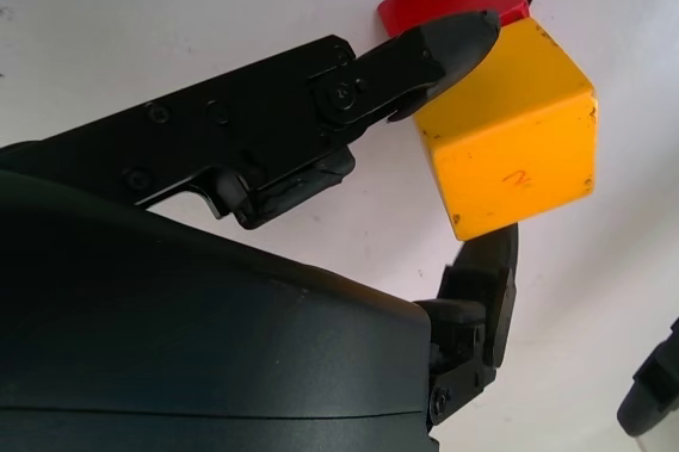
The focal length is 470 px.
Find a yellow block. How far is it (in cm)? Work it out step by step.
Position in the image: (510, 136)
Edges: (429, 153), (594, 94)
Size in pixels = sqrt((594 - 429)^2 + (153 - 94)^2) = 175 px
True size ≈ 4.7 cm
Distance = focal length * true size / size in pixels = 470 * 4.7 / 175 = 12.6 cm
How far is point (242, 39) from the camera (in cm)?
19.2
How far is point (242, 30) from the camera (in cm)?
19.0
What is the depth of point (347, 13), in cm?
19.3
